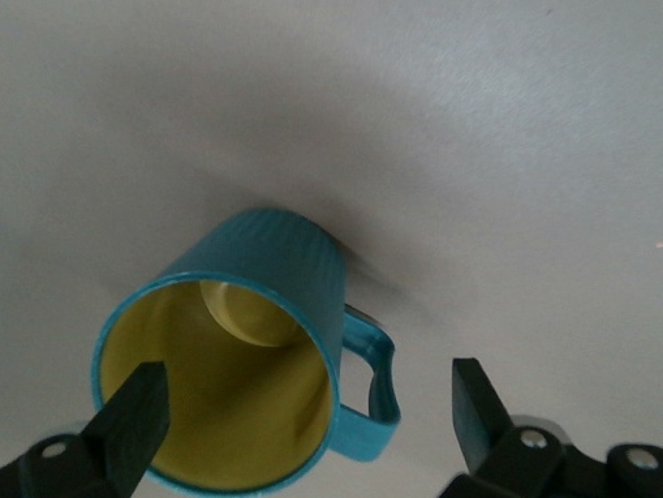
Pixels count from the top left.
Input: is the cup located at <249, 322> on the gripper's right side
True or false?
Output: False
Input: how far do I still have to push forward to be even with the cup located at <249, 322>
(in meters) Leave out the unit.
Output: 0.090
